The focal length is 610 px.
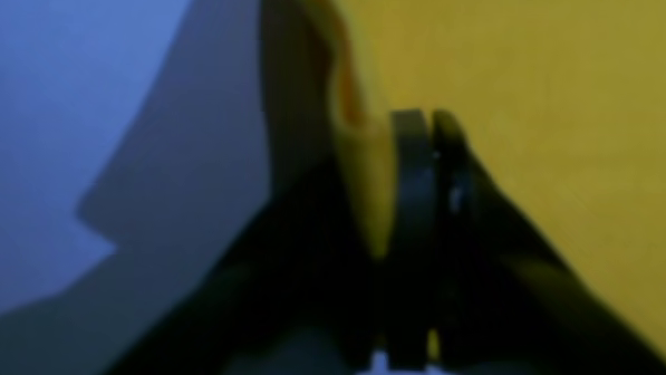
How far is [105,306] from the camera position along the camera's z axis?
0.115 meters

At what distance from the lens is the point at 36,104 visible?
0.114 meters

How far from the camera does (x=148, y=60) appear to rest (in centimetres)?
12.0

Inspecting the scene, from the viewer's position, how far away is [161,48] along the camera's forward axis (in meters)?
0.121

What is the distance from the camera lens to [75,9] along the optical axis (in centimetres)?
11.7

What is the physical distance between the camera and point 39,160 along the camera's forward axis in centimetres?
11.4

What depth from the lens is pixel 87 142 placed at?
0.116 m

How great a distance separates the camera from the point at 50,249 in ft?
0.370
